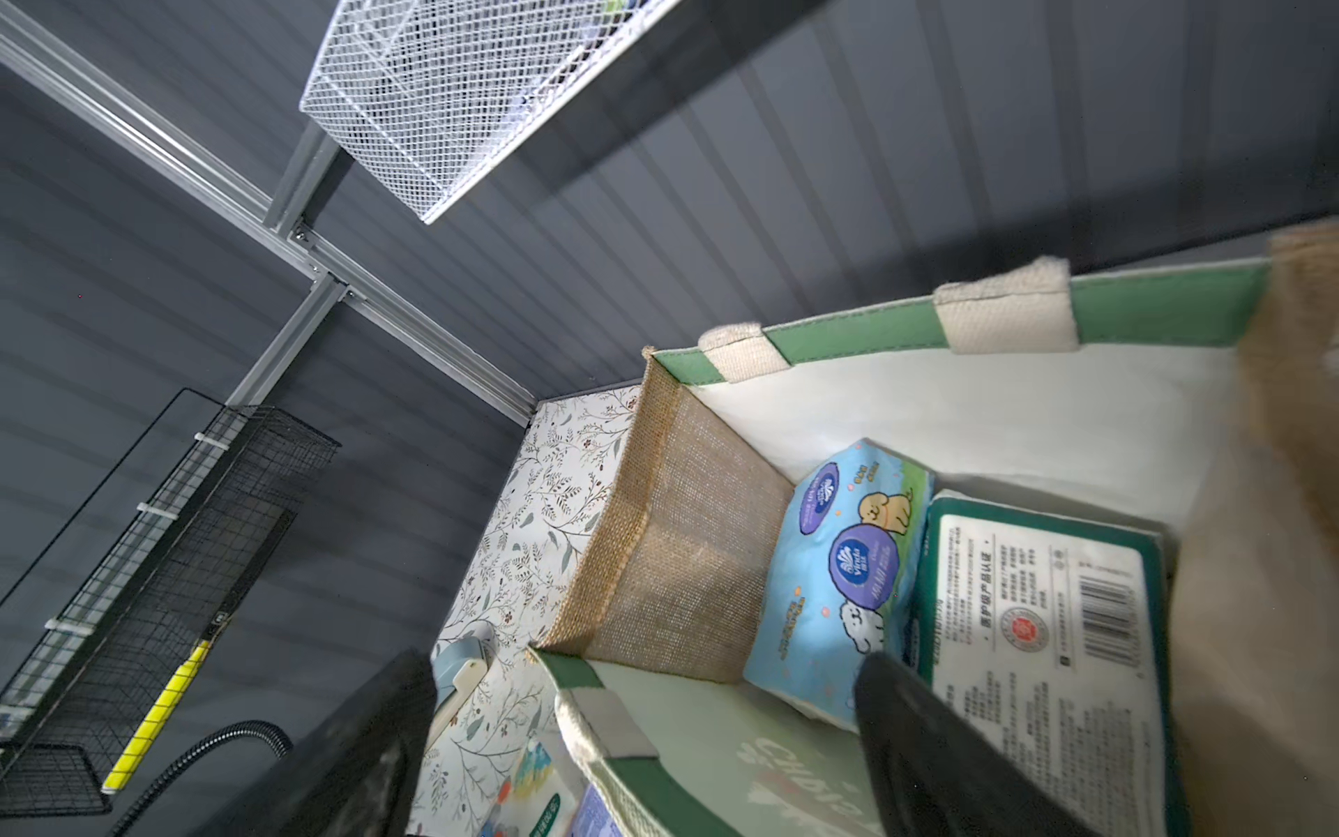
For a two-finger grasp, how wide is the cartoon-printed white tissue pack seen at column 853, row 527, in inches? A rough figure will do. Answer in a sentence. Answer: The width of the cartoon-printed white tissue pack seen at column 853, row 527 is 3 in.
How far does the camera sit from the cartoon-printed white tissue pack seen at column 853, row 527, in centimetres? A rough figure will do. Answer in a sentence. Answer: In camera coordinates, the cartoon-printed white tissue pack seen at column 853, row 527 has a depth of 25 cm.
